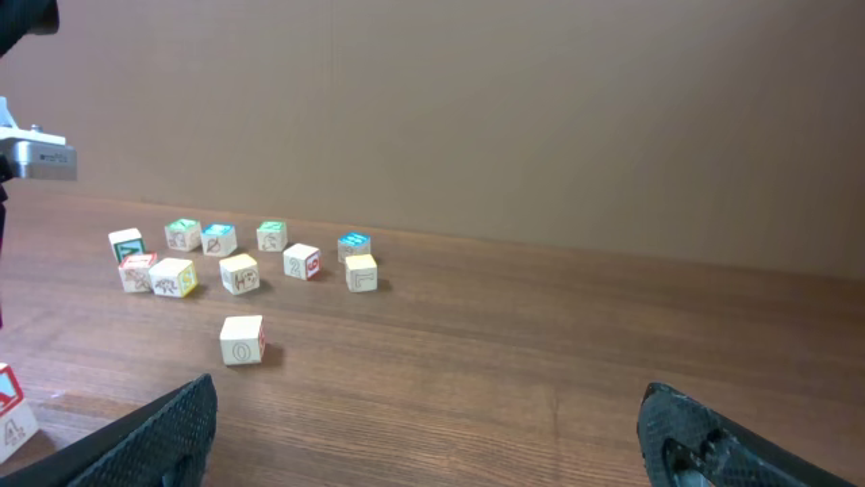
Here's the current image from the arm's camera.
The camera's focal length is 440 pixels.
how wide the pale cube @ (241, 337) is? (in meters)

About 0.034m, judging by the image.

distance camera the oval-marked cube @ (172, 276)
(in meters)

Around 0.446m.

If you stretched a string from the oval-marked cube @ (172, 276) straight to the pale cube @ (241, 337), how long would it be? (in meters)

Around 0.146m, point to point.

